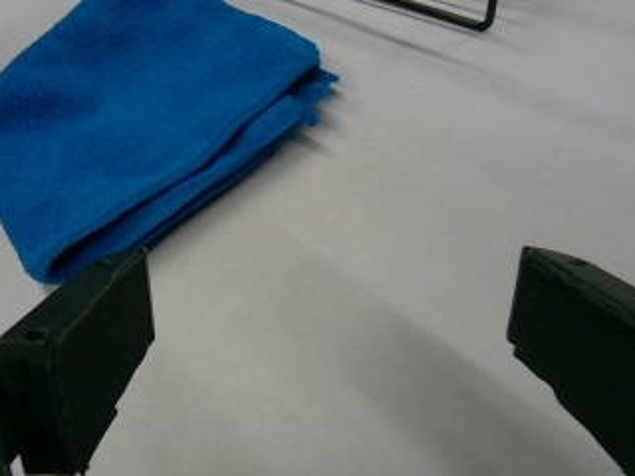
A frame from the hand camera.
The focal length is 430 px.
Operator: How much farther from the viewer is pixel (405,48) than pixel (530,302)?
a: 3 inches b: 5 inches
Robot: b
Operator: how far away is pixel (350,112) from the camera in this shot
a: 14 inches b: 3 inches c: 8 inches d: 5 inches
Robot: c
Operator: Camera distance of pixel (90,38)?
a: 33 inches b: 5 inches c: 9 inches d: 17 inches
Robot: c
Operator: Ranking pixel (354,225) and pixel (46,108) by distance from the camera, which comes out farther?
a: pixel (46,108) b: pixel (354,225)
Robot: a
Operator: How far into the scene is pixel (312,419), counting from the camera?
a: 5 inches b: 2 inches c: 3 inches
Robot: a
